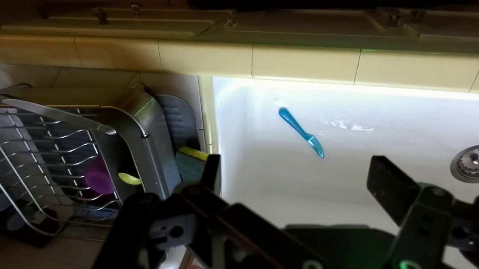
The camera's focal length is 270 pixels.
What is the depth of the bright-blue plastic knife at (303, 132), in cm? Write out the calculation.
Physical size ≈ 16.9 cm
Endpoints: (279, 107), (324, 154)
Size in the image = √((324 - 279)² + (154 - 107)²) = 65 px
Depth = focal length · physical size / size in the image = 270 · 16.9 / 65 = 70.2 cm
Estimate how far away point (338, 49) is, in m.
0.390
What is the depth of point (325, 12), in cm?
51.5
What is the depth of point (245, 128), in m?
0.678
